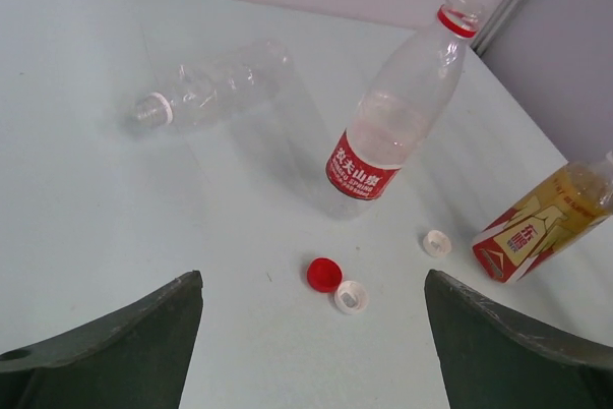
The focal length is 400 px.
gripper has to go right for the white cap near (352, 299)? yes
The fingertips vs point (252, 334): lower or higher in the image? higher
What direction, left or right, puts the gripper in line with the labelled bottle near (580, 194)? right
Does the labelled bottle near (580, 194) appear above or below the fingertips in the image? above
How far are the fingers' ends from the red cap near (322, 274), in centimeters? 22.1 cm
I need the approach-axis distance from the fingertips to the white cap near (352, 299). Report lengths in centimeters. 11.0 cm
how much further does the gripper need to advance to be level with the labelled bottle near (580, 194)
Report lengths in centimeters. 18.1 cm
